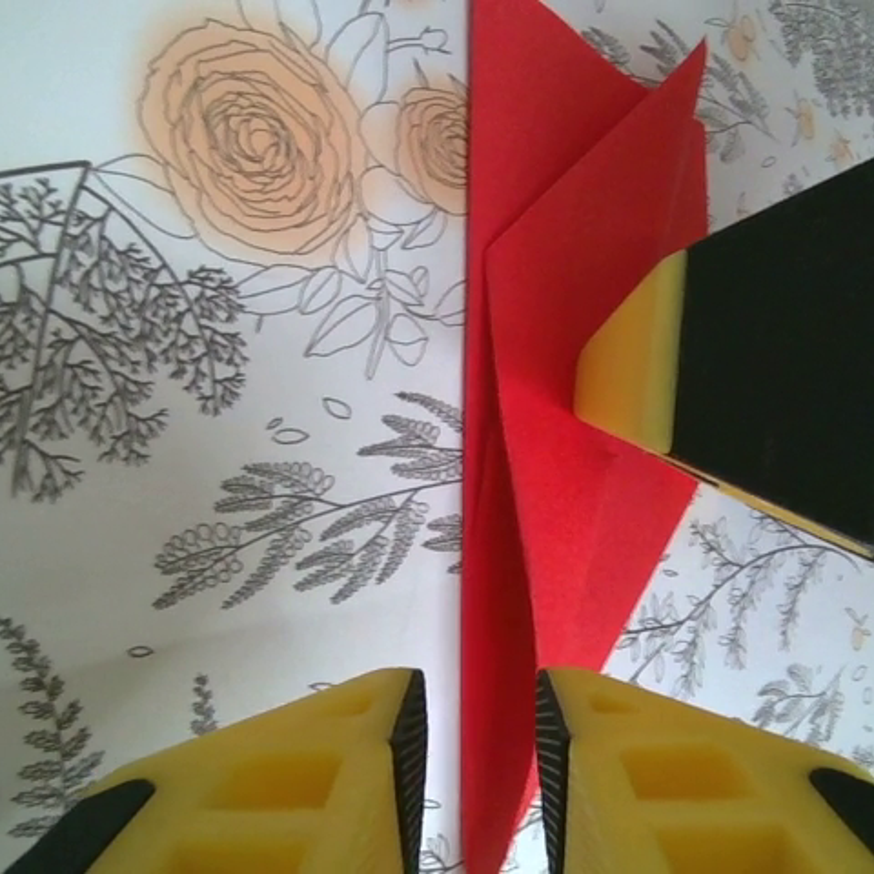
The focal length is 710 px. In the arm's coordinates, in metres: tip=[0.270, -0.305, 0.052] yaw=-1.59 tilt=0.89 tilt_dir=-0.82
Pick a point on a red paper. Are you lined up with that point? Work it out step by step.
Red paper: at (558, 201)
Spot straight below the gripper: (338, 660)
Offset right in the picture ≈ 0.054 m
Offset up in the picture ≈ 0.096 m
Picture right, in the arm's axes = (cos(yaw), sin(yaw)) = (cos(-1.59), sin(-1.59)) = (-0.019, -1.000)
Picture up, in the arm's axes = (-sin(yaw), cos(yaw)) = (1.000, -0.019)
Move = offset right × picture right + offset up × picture up = 0.054 × (-0.019, -1.000) + 0.096 × (1.000, -0.019) = (0.095, -0.056) m
Goal = tip + move = (0.270, -0.305) + (0.095, -0.056) = (0.365, -0.361) m
Length of the move = √(0.095² + (-0.056)²) = 0.110 m
Lined up (within 0.02 m)? 0.110 ≥ 0.02, so no
